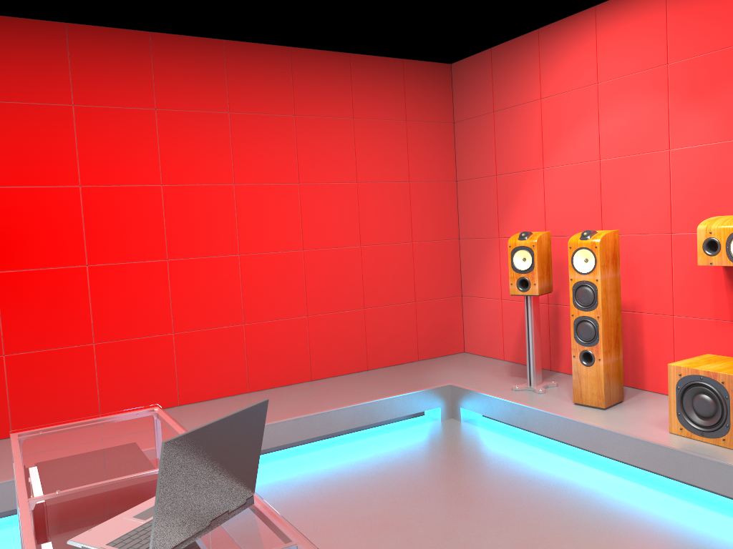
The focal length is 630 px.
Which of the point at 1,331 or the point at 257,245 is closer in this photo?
the point at 1,331

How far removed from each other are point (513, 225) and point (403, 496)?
8.09 feet

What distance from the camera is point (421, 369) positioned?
16.5 feet

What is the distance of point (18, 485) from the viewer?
185cm

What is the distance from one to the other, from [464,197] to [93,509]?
14.0 ft

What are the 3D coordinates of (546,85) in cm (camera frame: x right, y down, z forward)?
(129, -136, 454)

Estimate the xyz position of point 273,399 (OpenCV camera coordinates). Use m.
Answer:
(-0.64, 0.86, 4.35)

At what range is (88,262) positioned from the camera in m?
4.01

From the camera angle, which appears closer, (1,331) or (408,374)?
(1,331)

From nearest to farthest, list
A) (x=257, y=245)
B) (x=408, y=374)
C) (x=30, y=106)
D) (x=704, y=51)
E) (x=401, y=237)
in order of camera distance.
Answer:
1. (x=704, y=51)
2. (x=30, y=106)
3. (x=257, y=245)
4. (x=408, y=374)
5. (x=401, y=237)

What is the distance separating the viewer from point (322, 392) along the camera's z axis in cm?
447

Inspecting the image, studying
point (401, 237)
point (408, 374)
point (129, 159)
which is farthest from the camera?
point (401, 237)

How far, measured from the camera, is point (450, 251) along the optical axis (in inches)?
216

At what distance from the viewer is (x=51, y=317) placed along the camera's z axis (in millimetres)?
3909

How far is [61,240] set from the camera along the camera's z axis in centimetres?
392

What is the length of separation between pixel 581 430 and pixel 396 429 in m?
1.30

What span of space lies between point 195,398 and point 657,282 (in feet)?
10.2

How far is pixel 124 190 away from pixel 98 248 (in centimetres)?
41

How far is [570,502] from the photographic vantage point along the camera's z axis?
121 inches

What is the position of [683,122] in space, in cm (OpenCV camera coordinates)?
(184, -88, 369)

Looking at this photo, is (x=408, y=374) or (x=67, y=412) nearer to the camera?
(x=67, y=412)

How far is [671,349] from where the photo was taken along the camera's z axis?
12.7ft

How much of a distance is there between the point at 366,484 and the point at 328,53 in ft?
10.3
